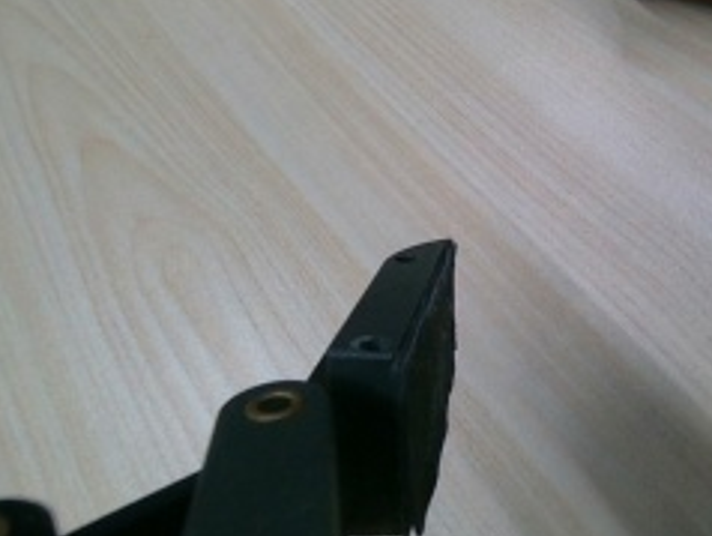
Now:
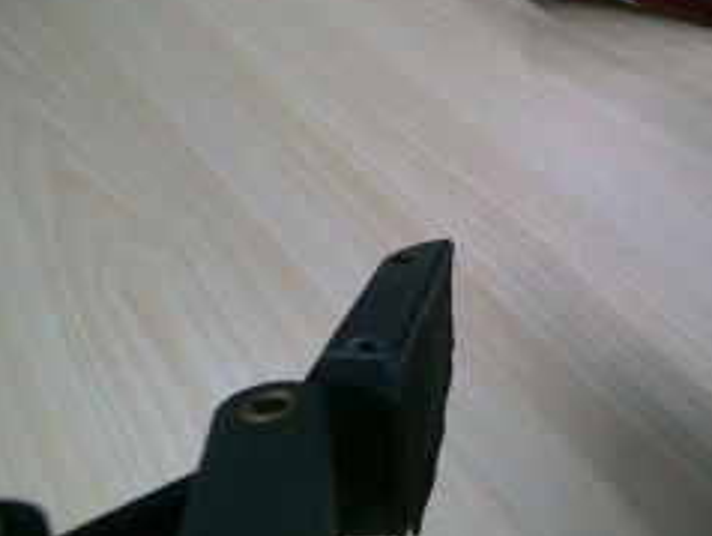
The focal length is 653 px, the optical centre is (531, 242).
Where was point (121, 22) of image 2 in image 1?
out of view
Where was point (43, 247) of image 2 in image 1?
[71, 219]
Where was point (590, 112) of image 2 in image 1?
[696, 126]
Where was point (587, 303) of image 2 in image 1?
[695, 341]
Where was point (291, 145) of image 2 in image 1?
[355, 129]
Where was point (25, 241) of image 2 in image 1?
[50, 210]
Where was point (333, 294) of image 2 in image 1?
hidden
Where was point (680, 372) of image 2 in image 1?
out of view
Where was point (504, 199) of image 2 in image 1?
[600, 215]
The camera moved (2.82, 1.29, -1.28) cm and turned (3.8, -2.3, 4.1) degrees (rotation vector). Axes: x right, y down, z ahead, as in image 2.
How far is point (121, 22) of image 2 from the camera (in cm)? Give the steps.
In image 1: out of view, so can't triangulate
Estimated depth ≈ 23.8 cm
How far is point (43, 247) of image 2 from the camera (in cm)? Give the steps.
In image 1: (71, 219)
Lens distortion: small
Corrected for the turn = (71, 219) rotated by (-3.8, 2.3, -4.1) degrees = (110, 294)
Parallax in x = 110 - 43 = 67 px
Pixels from centre = 110 - 531 = -421 px
Depth = (focal length · move right - pixels from centre · move ahead) / parallax = (653 · 2.82 - (-421) · (-1.28)) / 67 = (1841.46 - 538.88) / 67 = 1302.58 / 67 = 19.4 cm
